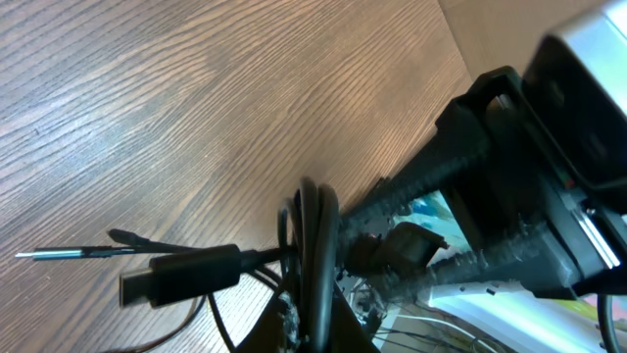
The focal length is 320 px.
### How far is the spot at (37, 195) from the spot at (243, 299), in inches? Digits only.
10.0

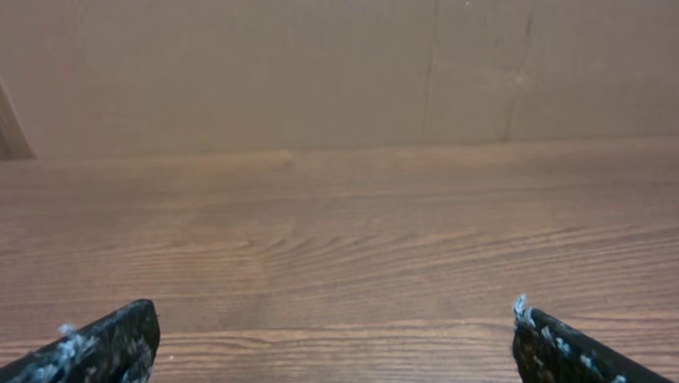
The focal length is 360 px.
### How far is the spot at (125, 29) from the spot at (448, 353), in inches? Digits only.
23.8

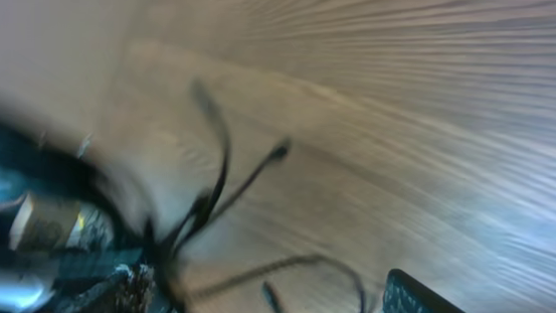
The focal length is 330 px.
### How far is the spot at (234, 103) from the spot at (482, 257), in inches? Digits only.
15.4

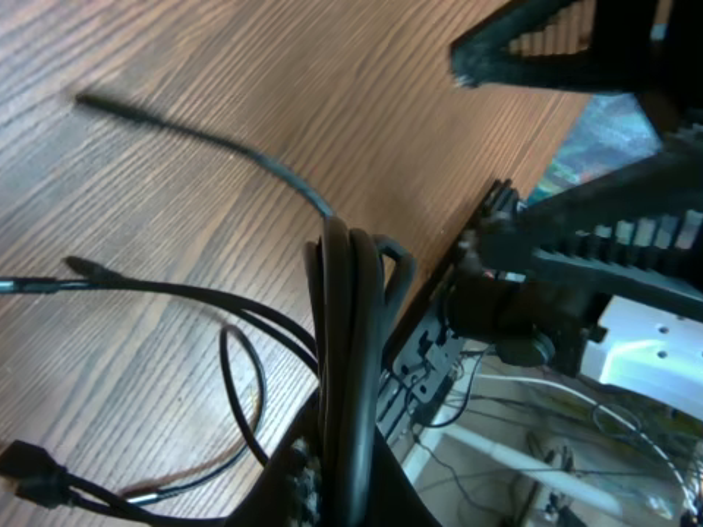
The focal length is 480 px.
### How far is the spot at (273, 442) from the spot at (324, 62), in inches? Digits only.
12.5

